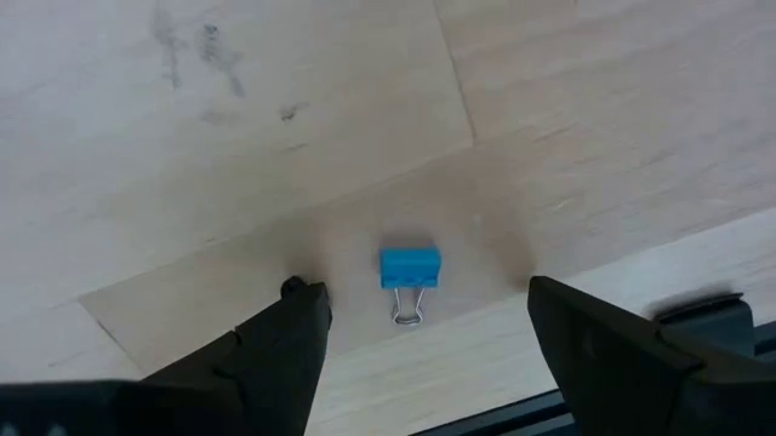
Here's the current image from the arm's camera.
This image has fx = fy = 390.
**Question:** How far does the tiny blue clip located at [410, 269] lie from the point of view of this shot? Answer in inches. No need to be exact. Number only.
**Answer:** 4

